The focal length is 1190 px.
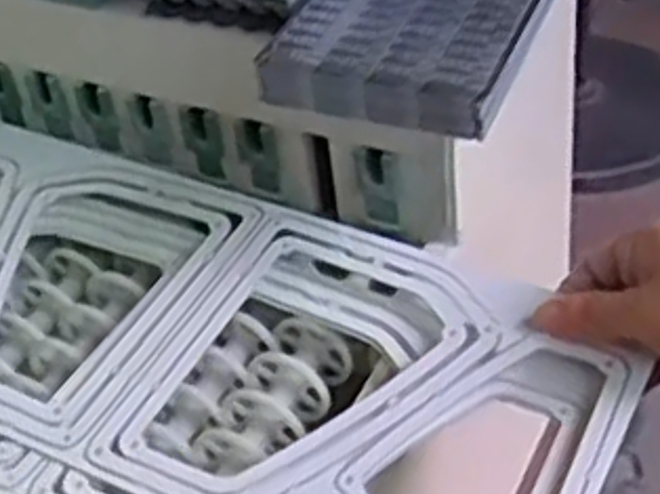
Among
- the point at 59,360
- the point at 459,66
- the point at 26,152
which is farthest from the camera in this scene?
the point at 26,152

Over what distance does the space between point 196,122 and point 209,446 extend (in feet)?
0.628

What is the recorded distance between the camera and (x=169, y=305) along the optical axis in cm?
57.0

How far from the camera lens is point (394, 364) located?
54.8 cm

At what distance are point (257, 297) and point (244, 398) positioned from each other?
5.2cm

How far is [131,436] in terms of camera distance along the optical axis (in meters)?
0.522

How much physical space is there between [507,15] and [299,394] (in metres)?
0.200

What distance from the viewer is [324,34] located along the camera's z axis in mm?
540

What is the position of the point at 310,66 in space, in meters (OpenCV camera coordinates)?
(-0.009, -0.081, 0.526)

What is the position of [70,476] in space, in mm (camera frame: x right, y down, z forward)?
(-108, 95, 512)

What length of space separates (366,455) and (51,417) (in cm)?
14.2

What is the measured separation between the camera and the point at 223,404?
56.2cm

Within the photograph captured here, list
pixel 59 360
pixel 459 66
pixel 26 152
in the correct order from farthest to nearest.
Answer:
pixel 26 152, pixel 59 360, pixel 459 66

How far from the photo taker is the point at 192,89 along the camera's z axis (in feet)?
2.077

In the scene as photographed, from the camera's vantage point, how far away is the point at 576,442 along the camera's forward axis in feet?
1.651

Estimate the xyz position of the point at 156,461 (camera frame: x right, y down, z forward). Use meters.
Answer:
(-0.073, 0.089, 0.513)

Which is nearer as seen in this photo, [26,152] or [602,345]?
[602,345]

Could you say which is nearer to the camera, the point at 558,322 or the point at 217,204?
the point at 558,322

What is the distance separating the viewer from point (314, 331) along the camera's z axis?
57.8 cm

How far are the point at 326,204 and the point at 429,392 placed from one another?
15.6cm

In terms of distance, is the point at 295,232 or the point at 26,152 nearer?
the point at 295,232

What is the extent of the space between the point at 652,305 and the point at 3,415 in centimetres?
28.8

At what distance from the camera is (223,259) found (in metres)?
0.579
